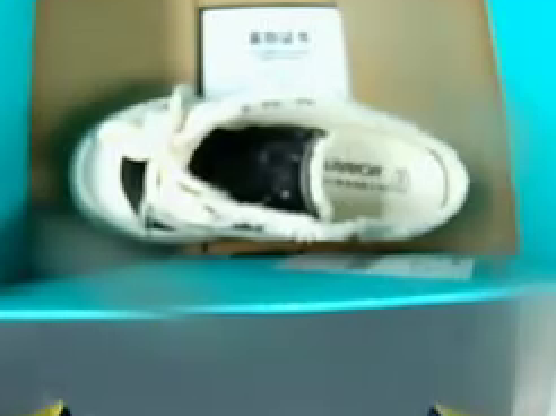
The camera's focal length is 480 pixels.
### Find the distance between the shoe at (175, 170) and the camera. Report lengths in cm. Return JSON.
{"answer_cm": 26.3}

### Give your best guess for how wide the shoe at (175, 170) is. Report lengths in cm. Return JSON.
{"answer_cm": 7.8}

